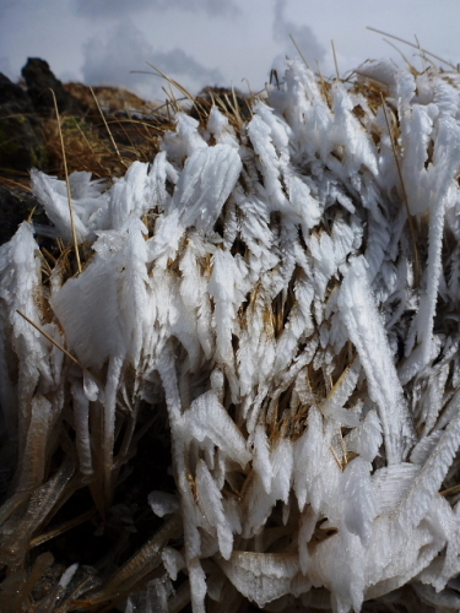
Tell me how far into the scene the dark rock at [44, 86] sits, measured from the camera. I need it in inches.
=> Around 129.4 inches
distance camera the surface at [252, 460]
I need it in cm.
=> Around 167.2 centimetres
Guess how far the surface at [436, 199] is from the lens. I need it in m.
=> Around 1.767 metres
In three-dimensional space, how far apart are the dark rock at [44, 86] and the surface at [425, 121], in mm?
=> Around 1971 millimetres
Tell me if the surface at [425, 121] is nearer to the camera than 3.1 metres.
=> Yes
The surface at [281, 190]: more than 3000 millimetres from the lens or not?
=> No
